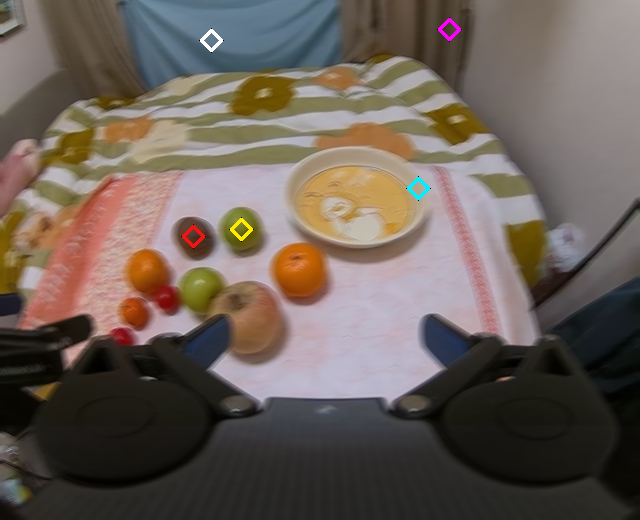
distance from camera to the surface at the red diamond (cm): 35.7
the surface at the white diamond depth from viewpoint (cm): 120.4
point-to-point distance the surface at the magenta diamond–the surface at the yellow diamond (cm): 143.5
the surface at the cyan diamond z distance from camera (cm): 40.7
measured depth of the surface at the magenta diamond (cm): 105.7
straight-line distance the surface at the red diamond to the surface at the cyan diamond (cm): 31.5
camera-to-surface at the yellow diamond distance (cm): 35.0
